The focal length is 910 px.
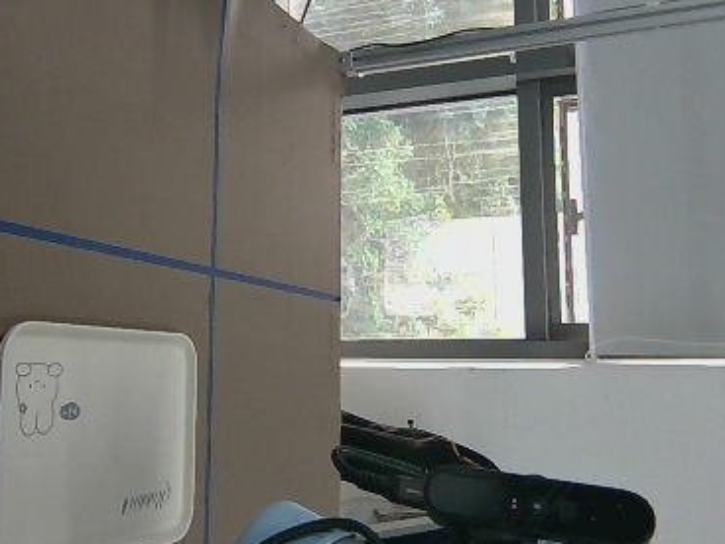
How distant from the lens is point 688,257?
2.16m

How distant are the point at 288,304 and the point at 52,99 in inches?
20.24

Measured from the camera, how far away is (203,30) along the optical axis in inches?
42.06

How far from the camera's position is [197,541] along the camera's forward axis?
1.02m

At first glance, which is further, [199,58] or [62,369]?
[199,58]

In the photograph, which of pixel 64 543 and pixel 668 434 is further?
pixel 668 434

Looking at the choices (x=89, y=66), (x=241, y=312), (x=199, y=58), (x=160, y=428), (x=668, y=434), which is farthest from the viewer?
(x=668, y=434)

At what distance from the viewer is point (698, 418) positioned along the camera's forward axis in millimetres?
2094

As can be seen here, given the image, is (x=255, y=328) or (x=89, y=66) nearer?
(x=89, y=66)

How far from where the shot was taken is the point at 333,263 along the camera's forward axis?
1.40 meters

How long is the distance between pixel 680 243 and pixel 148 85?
5.086ft

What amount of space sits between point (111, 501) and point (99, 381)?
0.12 m

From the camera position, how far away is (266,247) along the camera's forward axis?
3.930ft

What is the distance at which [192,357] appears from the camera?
101.5 cm

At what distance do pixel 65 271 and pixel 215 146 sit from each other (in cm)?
31.1

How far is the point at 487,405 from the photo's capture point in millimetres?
2272

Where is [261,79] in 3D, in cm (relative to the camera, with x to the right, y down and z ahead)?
(-13.4, -25.4, 119.6)

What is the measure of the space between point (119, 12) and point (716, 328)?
1654 millimetres

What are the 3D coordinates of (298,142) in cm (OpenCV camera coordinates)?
(-9.1, -18.4, 129.7)

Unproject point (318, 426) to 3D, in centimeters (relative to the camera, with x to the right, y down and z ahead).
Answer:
(-6.5, 22.3, 132.7)

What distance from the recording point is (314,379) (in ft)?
4.33

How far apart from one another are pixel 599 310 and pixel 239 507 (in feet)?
4.40

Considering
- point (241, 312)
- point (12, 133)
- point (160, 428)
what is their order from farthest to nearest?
point (241, 312) > point (160, 428) > point (12, 133)
